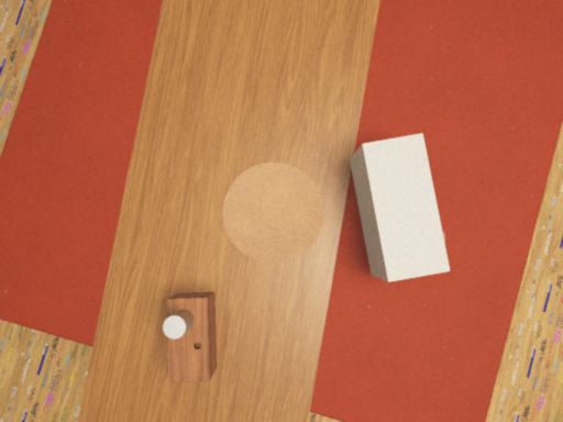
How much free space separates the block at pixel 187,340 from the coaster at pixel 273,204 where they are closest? 4.8cm
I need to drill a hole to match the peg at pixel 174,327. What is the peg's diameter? 1.9cm
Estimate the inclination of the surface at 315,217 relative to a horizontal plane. 0 degrees
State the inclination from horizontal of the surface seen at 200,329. 0 degrees
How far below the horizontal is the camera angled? 86 degrees
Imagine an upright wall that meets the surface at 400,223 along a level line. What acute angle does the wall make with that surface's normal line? 0 degrees
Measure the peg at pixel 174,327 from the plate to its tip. 3.5cm
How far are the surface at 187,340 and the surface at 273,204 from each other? 15.3cm
